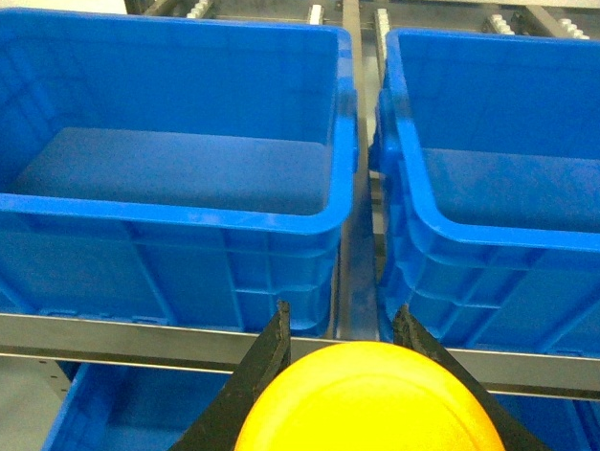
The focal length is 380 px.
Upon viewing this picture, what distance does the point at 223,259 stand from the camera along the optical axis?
0.259 meters

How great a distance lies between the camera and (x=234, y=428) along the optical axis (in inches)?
2.40

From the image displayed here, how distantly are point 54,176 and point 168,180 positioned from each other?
0.488ft

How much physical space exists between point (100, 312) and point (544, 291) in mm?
354

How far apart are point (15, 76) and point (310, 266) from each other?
1.540ft

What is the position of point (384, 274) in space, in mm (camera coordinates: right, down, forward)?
(78, 46, 354)

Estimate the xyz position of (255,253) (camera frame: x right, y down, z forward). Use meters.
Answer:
(-0.028, 0.019, 0.250)

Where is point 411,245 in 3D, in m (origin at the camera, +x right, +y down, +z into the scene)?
(0.080, 0.015, 0.275)

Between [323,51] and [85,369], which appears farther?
[85,369]

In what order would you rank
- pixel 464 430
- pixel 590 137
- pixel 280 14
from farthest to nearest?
1. pixel 280 14
2. pixel 590 137
3. pixel 464 430

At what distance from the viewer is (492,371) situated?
333 millimetres

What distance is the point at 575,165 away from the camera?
53.1cm

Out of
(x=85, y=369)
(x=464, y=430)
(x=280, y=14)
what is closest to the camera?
(x=464, y=430)

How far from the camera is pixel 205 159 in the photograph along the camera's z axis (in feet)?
1.728

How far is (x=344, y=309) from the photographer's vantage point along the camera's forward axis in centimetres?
34.9

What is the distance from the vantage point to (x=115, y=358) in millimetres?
370

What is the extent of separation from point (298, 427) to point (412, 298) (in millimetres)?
247

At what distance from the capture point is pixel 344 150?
0.935ft

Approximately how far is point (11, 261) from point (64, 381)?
19.68 inches

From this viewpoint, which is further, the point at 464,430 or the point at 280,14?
the point at 280,14

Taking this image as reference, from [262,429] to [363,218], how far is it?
0.375 m

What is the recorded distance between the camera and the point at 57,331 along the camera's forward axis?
0.348 meters

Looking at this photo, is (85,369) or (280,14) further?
(280,14)
